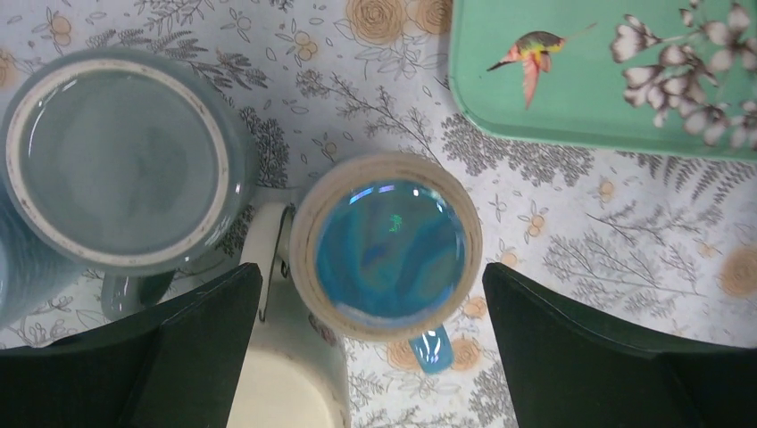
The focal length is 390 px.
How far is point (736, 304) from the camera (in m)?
0.327
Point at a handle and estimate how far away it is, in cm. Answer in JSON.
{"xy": [429, 345], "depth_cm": 19.1}
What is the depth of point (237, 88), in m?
0.247
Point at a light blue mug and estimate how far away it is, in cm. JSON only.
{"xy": [387, 241], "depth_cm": 15.9}
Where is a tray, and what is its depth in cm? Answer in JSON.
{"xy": [579, 113], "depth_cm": 27.7}
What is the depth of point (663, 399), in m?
0.057
